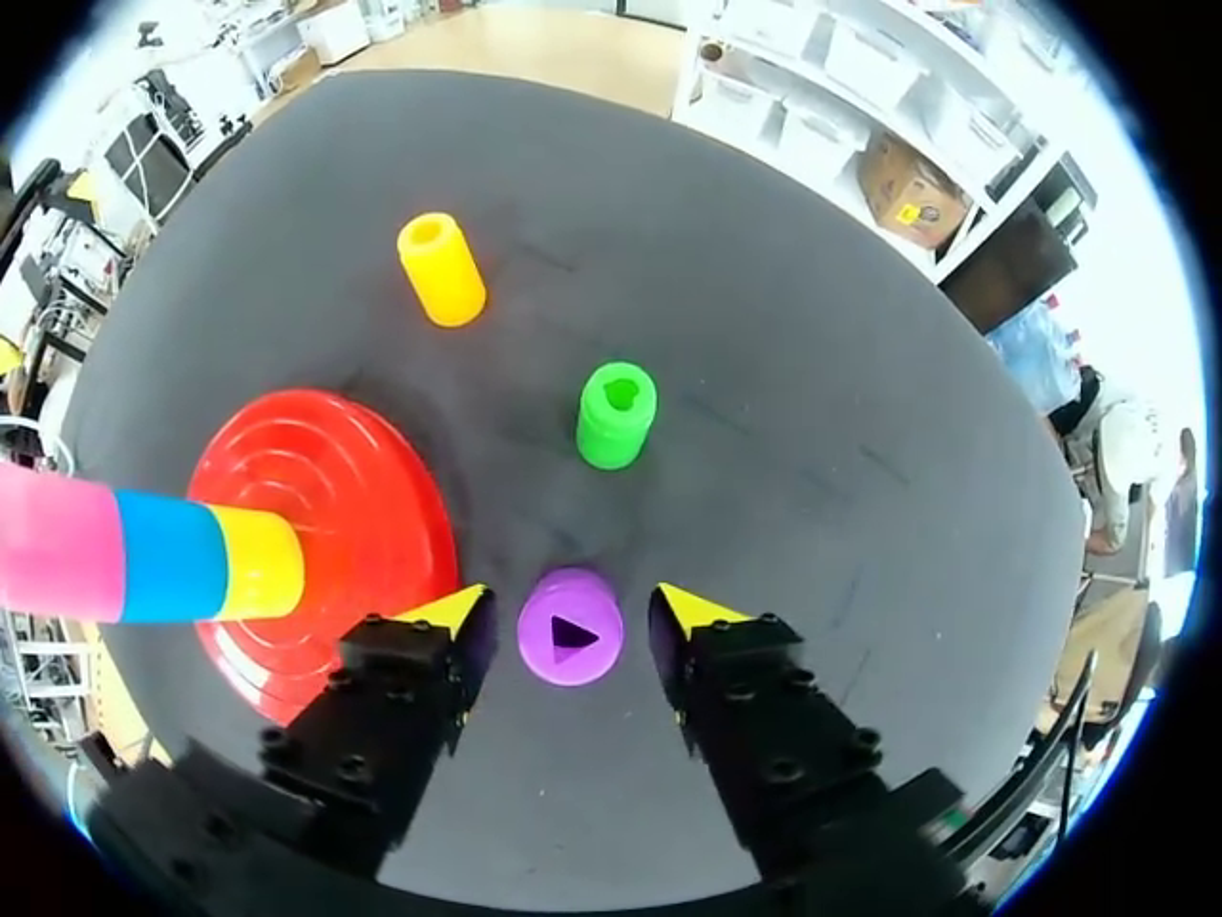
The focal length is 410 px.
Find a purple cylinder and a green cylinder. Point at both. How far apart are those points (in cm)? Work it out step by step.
Purple cylinder: at (569, 623), depth ≈ 10.8 cm
Green cylinder: at (615, 413), depth ≈ 12.4 cm
Gap across the image ≈ 6.3 cm
Depth gap = 12.4 − 10.8 = 1.6 cm
Distance = √(gap across the image² + depth gap²) = √(6.3² + 1.6²) = 6.5 cm
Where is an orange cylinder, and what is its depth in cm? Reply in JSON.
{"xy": [442, 268], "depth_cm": 15.0}
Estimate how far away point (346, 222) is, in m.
0.207
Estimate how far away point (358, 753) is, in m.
0.047
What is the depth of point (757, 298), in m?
0.191
